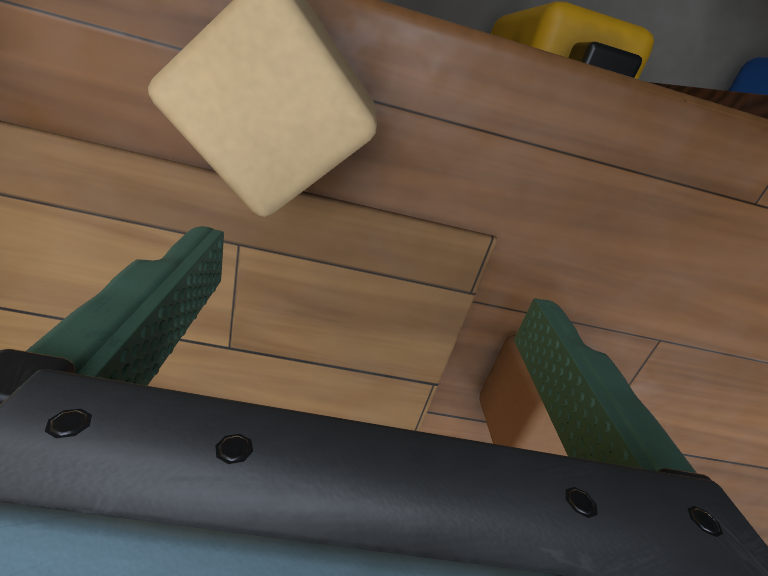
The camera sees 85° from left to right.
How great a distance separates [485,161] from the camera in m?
0.296

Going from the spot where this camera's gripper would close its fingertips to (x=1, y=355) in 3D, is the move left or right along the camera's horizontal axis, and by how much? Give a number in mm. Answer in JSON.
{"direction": "left", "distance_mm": 63}

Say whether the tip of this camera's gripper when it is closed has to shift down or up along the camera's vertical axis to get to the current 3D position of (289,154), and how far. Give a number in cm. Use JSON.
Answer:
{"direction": "up", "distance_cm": 6.5}

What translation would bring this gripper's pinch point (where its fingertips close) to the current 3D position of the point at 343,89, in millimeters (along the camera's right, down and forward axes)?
(-17, -90, 38)

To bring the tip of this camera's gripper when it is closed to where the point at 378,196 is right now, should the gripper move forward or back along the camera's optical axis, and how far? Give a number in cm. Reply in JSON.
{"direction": "forward", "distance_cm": 15.4}

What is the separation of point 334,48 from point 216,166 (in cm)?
8.9

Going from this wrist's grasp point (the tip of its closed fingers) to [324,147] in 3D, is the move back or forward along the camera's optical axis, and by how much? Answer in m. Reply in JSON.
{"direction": "forward", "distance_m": 0.049}

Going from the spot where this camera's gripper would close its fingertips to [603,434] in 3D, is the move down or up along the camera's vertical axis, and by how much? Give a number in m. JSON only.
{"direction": "down", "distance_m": 0.036}

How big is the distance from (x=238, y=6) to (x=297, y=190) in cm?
8.0

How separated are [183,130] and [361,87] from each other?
100mm

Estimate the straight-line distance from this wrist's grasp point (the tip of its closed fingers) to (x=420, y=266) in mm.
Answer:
180

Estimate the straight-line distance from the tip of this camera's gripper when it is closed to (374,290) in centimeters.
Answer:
18.6

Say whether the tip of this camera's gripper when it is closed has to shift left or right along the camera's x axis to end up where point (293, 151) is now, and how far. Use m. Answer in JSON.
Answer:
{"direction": "left", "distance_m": 0.042}

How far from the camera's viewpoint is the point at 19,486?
0.046 metres

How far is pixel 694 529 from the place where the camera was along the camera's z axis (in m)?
0.063

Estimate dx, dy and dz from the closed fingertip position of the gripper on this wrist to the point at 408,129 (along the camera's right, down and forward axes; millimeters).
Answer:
(18, -107, 132)

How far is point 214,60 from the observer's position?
0.183 m

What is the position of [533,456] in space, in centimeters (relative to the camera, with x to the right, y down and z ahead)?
(2.4, 2.7, 6.8)

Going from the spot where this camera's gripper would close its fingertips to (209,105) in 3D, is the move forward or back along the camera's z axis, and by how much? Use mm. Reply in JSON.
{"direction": "forward", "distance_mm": 39}

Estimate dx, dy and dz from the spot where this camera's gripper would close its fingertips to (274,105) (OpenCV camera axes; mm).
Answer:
(-48, -84, 40)
